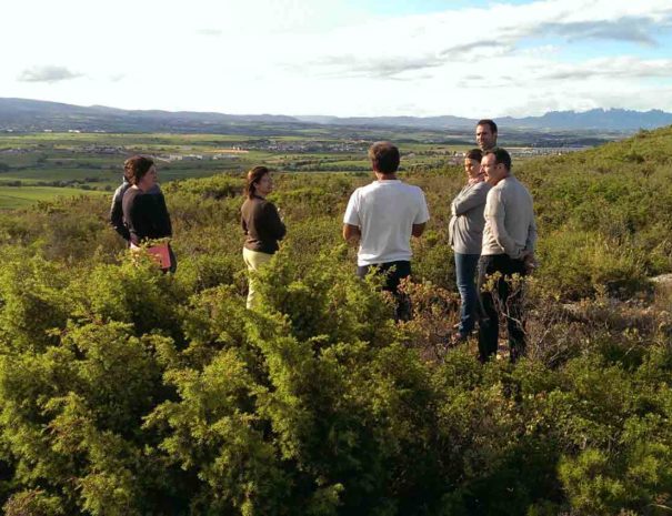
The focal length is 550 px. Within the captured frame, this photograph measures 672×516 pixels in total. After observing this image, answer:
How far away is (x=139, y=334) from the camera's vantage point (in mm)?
3404

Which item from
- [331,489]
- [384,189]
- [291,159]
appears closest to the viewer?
[331,489]

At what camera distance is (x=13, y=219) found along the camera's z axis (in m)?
12.3

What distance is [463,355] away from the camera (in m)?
4.10

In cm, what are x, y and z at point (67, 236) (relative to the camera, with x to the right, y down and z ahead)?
(-518, -41, 1063)

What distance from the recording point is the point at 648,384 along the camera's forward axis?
4.09 meters

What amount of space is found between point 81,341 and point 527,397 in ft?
8.91

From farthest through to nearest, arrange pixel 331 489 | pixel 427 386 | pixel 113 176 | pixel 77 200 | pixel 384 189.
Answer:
pixel 113 176 > pixel 77 200 > pixel 384 189 > pixel 427 386 > pixel 331 489

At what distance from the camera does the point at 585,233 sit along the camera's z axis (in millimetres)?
7980

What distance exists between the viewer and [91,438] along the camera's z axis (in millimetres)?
2639

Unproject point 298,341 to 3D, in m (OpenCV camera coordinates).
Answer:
(-0.21, 0.47, 3.09)

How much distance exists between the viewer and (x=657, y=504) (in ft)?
9.22

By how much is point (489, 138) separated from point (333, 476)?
3782 mm

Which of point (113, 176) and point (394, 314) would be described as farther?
point (113, 176)

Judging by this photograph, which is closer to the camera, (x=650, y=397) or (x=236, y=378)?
(x=236, y=378)

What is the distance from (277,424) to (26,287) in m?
1.96

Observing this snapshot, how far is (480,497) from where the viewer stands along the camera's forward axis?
9.70 feet

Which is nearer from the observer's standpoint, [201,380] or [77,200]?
[201,380]

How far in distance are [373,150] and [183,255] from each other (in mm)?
3358

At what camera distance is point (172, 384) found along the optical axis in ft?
9.70

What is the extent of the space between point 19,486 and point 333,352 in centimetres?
200

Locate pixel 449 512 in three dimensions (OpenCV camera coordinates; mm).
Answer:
(552, 1240, 2689)

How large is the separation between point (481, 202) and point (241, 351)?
268 cm
